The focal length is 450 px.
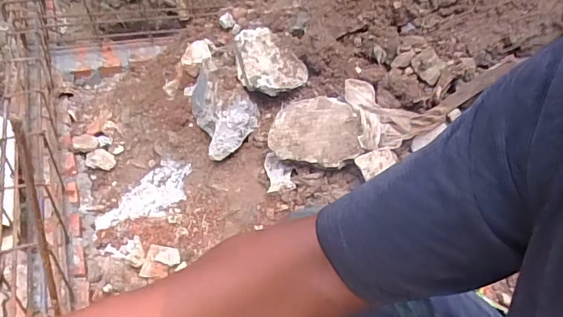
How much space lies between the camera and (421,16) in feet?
3.292

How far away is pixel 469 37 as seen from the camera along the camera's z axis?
0.942m

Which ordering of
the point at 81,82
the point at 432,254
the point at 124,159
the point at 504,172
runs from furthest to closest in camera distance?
the point at 81,82 → the point at 124,159 → the point at 432,254 → the point at 504,172

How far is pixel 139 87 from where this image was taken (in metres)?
1.278

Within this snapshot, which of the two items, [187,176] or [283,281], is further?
[187,176]

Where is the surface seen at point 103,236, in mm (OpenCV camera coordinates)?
(-411, 179, 1035)

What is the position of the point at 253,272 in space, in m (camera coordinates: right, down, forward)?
(-0.020, 0.081, 0.322)

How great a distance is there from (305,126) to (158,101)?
0.497 meters

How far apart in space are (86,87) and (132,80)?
0.220 metres

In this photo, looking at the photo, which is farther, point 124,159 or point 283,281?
point 124,159

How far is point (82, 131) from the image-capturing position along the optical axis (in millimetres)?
1230

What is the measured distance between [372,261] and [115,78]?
1359mm

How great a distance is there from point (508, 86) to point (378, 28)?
0.787m

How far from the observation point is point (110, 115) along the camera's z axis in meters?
1.280

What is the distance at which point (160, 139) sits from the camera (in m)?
1.156

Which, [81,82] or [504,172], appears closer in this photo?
[504,172]

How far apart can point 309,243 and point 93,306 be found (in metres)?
0.155

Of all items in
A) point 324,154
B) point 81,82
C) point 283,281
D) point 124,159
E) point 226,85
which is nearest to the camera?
point 283,281

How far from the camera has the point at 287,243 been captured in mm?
339

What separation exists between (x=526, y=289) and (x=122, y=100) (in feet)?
3.969

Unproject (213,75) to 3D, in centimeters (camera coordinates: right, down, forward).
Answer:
(-16.1, -19.6, 106.1)

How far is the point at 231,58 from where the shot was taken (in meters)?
1.079

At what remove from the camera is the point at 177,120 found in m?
1.132
